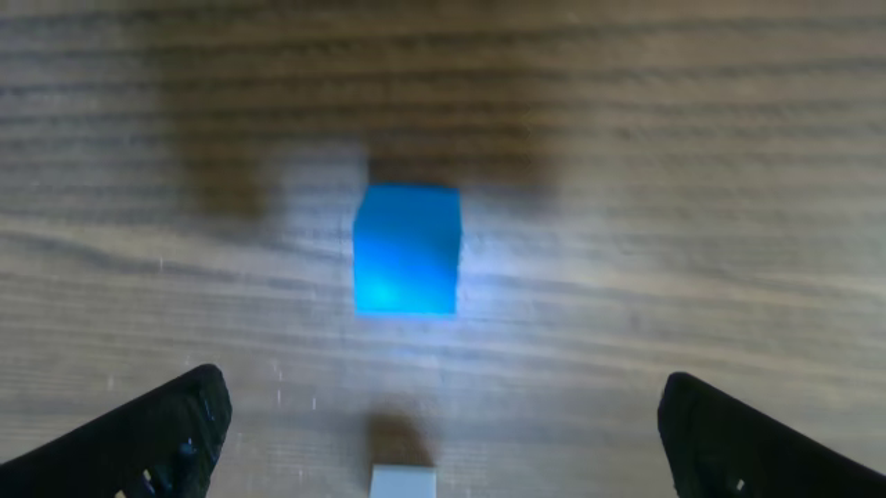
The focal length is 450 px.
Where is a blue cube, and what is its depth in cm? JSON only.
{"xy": [407, 223], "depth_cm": 11.0}
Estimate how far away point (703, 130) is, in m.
0.13
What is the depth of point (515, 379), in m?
0.16
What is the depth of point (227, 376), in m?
0.16
